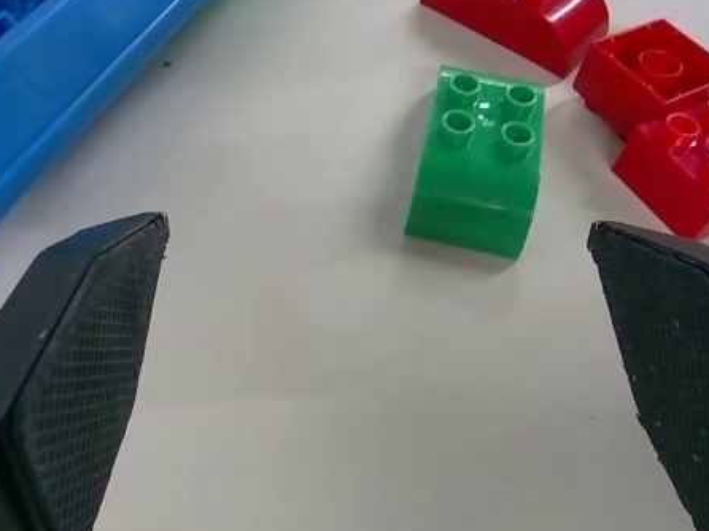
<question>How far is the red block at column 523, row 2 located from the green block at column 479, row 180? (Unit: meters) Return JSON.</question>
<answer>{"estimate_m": 0.088}</answer>
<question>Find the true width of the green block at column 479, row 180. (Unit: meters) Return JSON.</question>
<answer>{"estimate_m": 0.032}</answer>
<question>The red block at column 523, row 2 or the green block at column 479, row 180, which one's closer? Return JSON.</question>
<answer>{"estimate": "green block"}</answer>
